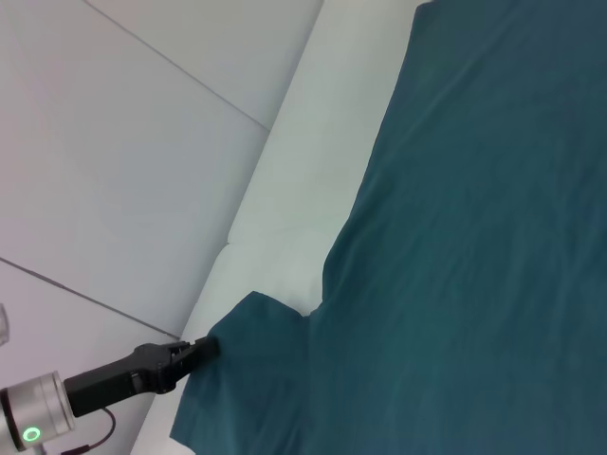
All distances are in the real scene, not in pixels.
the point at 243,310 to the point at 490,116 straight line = 12.9 inches
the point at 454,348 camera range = 16.4 inches
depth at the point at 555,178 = 16.5 inches
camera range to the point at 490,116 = 20.3 inches
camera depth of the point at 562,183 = 16.2 inches
